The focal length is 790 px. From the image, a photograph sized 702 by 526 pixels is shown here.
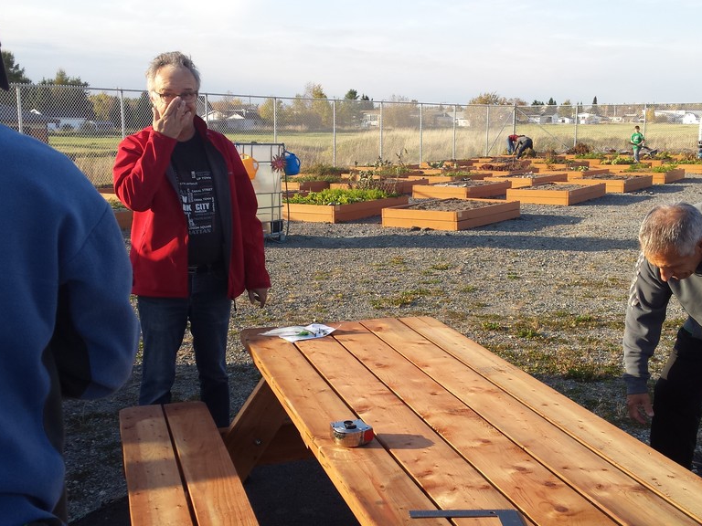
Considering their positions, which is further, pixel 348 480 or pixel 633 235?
pixel 633 235

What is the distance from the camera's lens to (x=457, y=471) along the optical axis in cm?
220

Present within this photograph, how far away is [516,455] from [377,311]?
15.0 ft

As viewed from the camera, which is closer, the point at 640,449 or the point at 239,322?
the point at 640,449

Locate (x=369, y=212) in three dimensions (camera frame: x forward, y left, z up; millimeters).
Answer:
(13562, -326, 876)

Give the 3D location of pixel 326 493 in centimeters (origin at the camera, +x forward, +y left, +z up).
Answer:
(378, 12, -111)

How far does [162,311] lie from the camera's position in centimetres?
347

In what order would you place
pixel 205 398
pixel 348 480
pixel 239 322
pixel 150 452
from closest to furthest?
pixel 348 480
pixel 150 452
pixel 205 398
pixel 239 322

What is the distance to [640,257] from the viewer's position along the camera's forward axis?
3.40 meters

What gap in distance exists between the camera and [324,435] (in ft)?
8.04

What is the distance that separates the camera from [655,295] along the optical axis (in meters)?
3.35

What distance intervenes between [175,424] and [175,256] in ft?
2.32

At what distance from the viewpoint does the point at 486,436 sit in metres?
2.46

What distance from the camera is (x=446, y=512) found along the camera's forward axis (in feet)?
6.37

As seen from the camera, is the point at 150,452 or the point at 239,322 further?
the point at 239,322

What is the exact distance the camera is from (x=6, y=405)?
1.38 metres

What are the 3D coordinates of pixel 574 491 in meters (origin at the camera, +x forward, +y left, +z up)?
(2.08, -0.60, -0.61)

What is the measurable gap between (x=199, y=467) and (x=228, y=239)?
3.64 ft

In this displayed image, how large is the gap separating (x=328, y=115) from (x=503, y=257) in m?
14.8

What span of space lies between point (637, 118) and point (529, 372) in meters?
35.5

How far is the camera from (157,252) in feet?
11.2

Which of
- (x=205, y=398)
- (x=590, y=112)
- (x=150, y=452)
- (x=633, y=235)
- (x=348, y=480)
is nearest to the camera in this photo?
(x=348, y=480)

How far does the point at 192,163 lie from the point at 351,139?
70.7 ft
